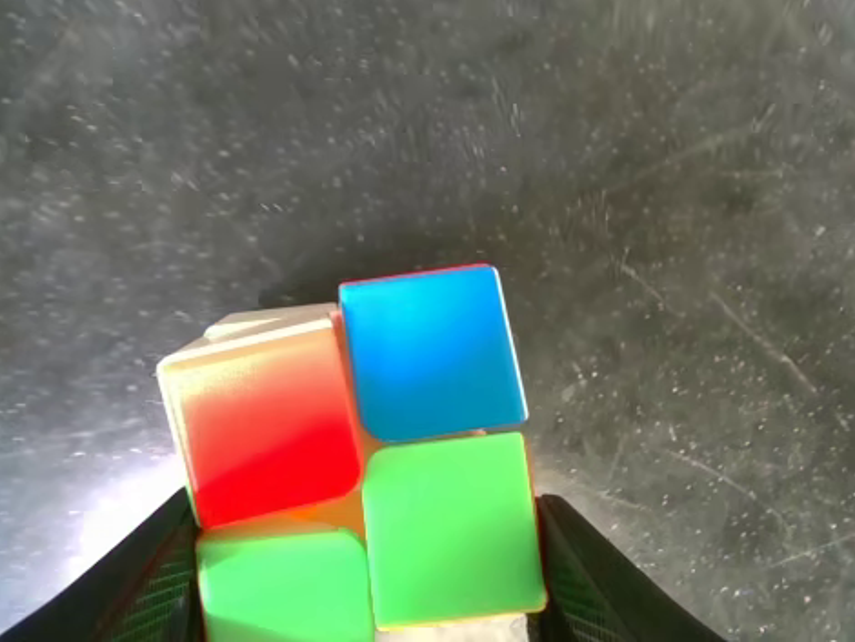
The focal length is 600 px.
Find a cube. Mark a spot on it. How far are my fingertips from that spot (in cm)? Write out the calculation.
Where the fingertips would meet: pixel (373, 503), depth ≈ 9.9 cm
Cube: pixel (430, 339), depth ≈ 9.0 cm
Forward = object depth − fingertip depth = 9.0 − 9.9 = -0.9 cm
Right of the fingertips ≈ 0.9 cm
Down from the fingertips ≈ -2.8 cm
Distance = √(forward² + right² + down²) = √((-0.9)² + 0.9² + (-2.8)²) = 3.1 cm
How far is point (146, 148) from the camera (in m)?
0.146
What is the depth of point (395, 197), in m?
0.145
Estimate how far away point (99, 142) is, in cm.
14.6
